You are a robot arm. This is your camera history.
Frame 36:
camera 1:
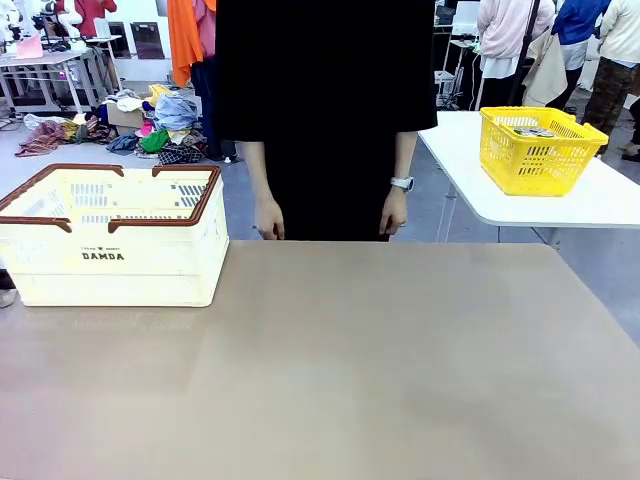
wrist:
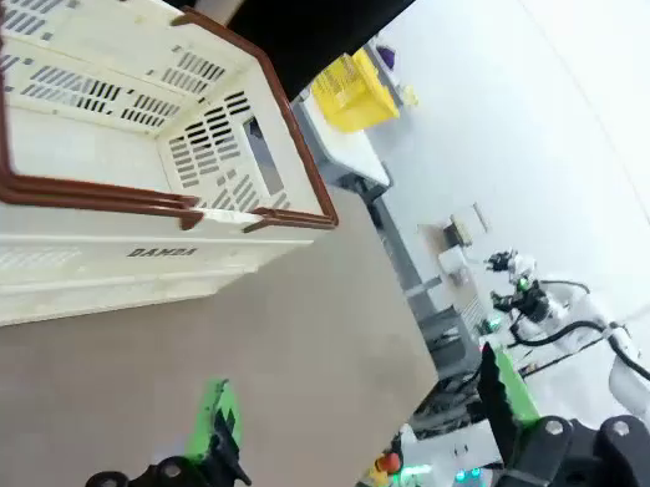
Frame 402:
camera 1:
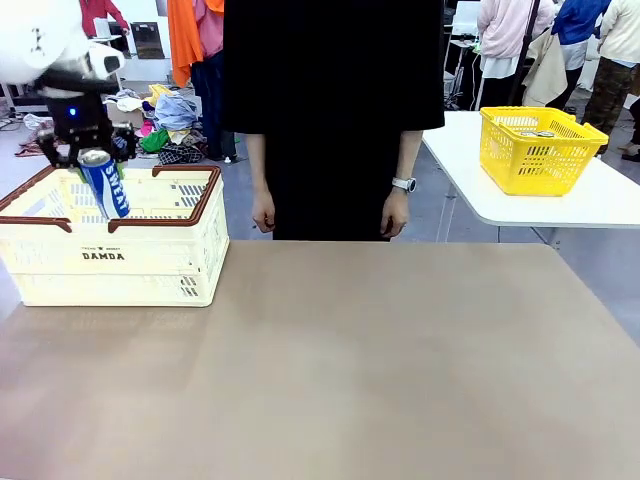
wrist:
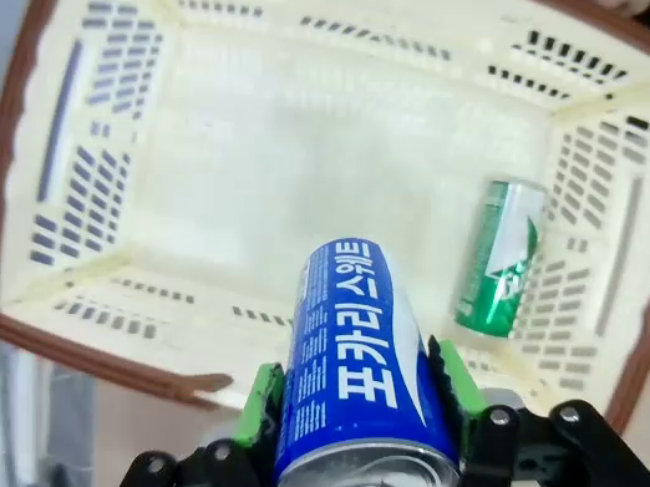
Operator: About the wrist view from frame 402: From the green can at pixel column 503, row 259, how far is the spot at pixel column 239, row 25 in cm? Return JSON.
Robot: {"value_cm": 30}
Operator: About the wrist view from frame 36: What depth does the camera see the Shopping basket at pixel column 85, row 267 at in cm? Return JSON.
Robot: {"value_cm": 29}
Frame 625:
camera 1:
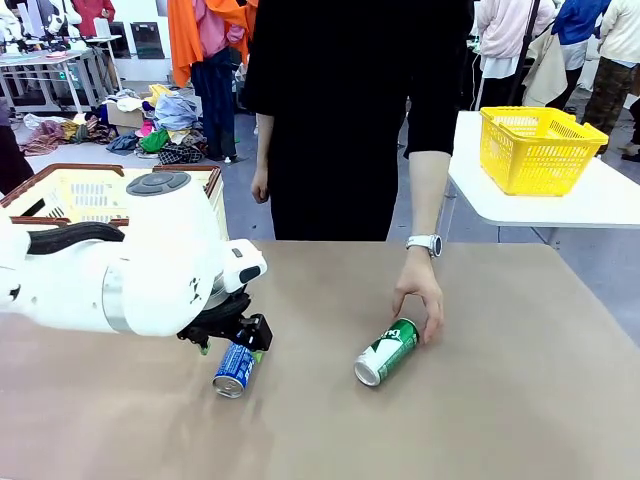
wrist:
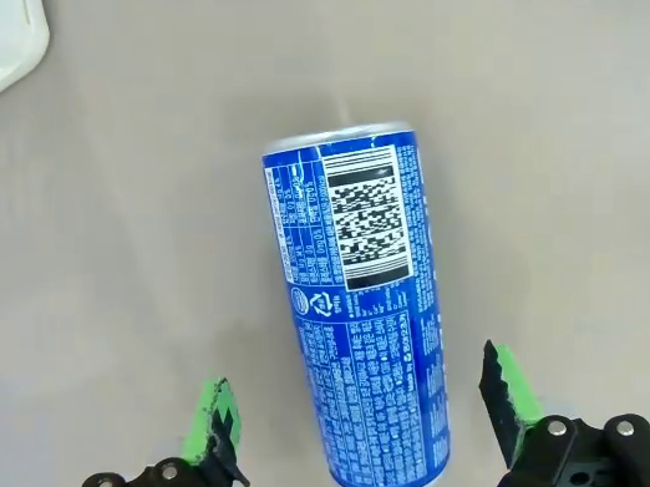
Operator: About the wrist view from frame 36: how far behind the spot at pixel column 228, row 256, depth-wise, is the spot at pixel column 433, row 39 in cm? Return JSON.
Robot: {"value_cm": 409}
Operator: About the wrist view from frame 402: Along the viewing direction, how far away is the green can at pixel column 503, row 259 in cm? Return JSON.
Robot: {"value_cm": 35}
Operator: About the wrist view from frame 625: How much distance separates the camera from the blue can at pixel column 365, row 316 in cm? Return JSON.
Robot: {"value_cm": 13}
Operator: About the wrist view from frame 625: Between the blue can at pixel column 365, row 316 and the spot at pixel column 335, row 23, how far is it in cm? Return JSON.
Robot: {"value_cm": 12}
